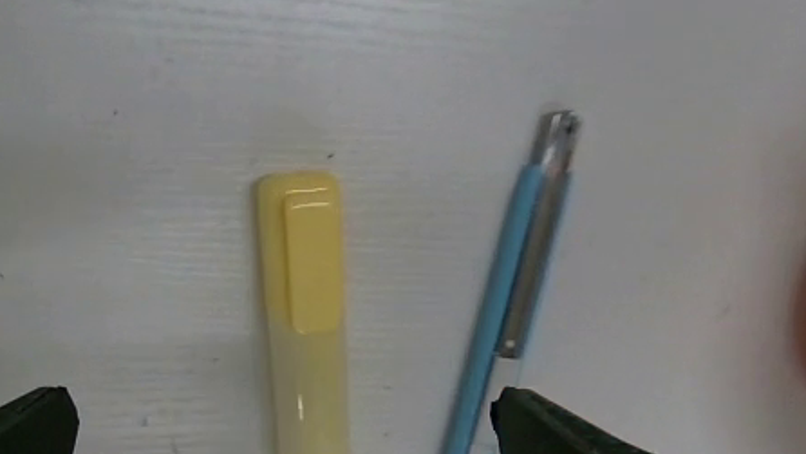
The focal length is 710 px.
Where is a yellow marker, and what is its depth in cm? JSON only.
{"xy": [300, 210], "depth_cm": 19.6}
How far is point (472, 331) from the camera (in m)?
0.242
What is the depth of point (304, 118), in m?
0.201
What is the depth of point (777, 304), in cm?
28.3
